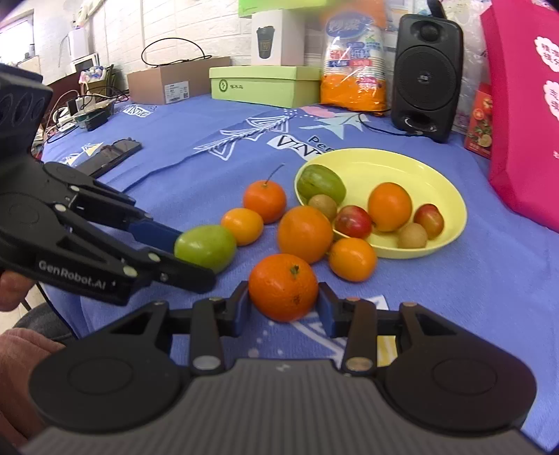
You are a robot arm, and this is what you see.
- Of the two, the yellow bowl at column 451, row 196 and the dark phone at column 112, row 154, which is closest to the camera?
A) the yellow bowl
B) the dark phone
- A)
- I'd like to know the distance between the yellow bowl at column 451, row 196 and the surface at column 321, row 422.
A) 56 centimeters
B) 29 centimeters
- B)
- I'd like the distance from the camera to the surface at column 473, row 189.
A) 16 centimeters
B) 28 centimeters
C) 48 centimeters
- B)
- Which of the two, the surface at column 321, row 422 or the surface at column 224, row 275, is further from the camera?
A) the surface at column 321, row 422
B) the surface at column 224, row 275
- B)
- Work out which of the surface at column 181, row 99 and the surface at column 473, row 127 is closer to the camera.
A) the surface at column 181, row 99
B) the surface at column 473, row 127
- B)
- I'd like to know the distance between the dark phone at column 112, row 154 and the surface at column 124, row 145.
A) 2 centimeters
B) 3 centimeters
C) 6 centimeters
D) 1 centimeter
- B)
